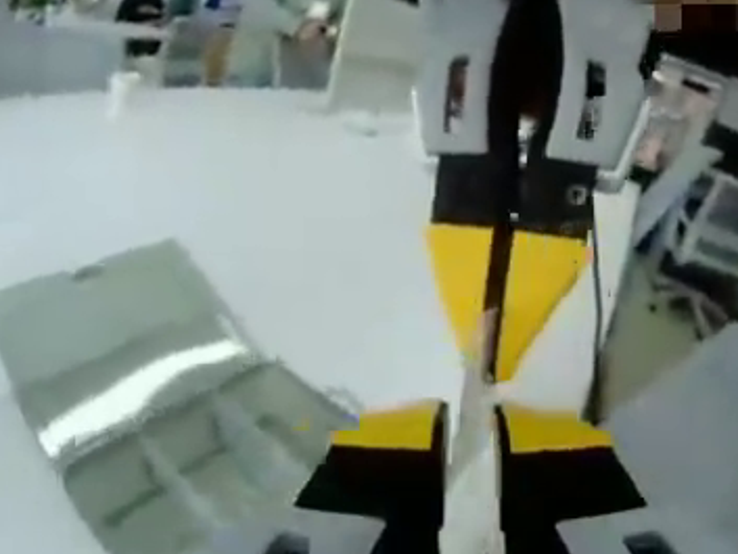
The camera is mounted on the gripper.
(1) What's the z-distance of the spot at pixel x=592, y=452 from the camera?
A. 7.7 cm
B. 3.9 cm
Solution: A
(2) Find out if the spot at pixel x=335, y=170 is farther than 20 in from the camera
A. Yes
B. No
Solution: A
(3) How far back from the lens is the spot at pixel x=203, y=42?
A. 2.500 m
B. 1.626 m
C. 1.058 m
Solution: A
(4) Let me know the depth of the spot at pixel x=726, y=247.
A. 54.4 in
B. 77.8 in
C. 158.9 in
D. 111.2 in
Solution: B
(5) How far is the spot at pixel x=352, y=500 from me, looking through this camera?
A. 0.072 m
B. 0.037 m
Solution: A
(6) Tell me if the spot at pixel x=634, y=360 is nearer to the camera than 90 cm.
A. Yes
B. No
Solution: B
